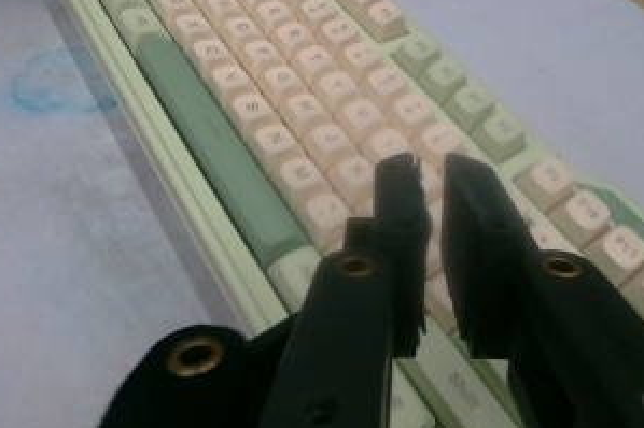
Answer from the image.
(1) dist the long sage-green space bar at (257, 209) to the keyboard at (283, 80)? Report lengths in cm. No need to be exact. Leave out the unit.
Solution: 6
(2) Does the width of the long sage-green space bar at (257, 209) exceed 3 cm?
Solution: Nope
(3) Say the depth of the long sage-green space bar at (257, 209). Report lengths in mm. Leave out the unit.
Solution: 161
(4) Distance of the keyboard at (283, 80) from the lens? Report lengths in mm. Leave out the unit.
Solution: 199
